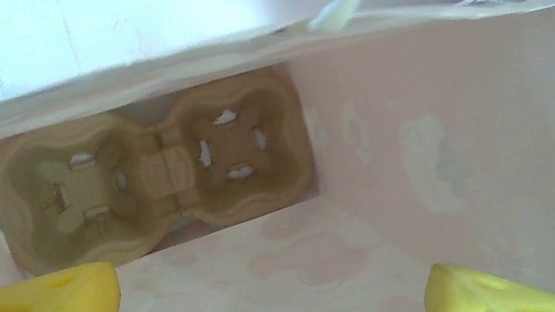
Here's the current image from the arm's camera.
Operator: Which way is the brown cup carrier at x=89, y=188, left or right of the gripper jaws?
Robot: Relative to the gripper, the brown cup carrier is on the left.
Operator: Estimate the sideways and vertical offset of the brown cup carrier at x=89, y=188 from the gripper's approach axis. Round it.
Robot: To line the gripper up with the brown cup carrier at x=89, y=188 in its own frame, it should move 14 cm left and 9 cm down.
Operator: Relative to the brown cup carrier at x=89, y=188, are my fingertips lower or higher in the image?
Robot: In the image, the fingertips appear lower than the brown cup carrier at x=89, y=188.
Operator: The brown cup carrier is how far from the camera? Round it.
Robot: In camera coordinates, the brown cup carrier has a depth of 29 cm.
